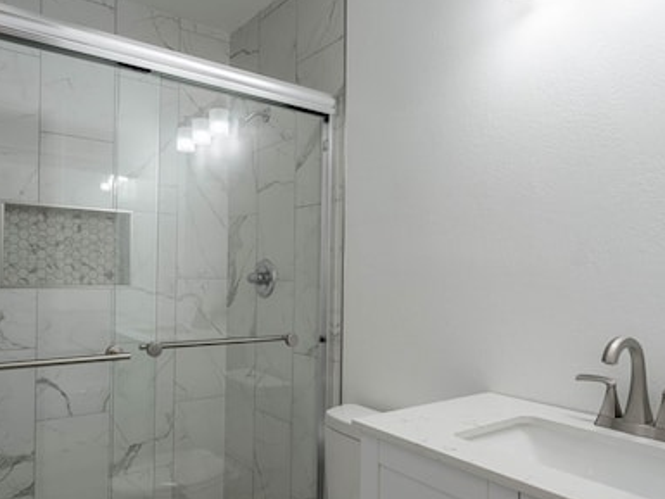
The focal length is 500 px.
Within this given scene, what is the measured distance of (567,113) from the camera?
1.26m

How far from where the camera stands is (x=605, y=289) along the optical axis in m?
1.17

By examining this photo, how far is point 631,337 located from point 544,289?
224 mm

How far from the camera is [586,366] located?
1188 mm

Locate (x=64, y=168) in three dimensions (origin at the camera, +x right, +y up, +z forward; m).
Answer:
(-0.86, 0.26, 1.55)

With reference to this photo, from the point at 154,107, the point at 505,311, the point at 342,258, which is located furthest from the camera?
the point at 342,258

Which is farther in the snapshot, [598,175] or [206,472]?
[206,472]

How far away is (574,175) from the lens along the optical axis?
124 centimetres

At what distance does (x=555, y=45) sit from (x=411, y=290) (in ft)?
2.50

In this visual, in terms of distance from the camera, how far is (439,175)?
1539 mm

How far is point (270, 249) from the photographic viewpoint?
6.28 ft

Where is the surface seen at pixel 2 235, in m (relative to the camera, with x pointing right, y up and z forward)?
(-1.07, 0.04, 1.53)

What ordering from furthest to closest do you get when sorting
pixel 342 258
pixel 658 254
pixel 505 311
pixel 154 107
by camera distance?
pixel 342 258 → pixel 154 107 → pixel 505 311 → pixel 658 254

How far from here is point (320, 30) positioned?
205cm

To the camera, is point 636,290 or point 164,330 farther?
point 164,330

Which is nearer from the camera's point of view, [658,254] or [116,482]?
[658,254]

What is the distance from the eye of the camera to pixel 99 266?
1.54 metres

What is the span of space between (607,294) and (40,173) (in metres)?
1.64

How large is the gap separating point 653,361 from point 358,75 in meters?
1.31

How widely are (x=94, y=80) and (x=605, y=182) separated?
56.6 inches

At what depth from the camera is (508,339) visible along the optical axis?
133 centimetres

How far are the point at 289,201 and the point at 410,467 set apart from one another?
1217mm

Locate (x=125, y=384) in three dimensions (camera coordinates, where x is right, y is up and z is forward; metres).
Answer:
(-0.68, -0.44, 1.56)
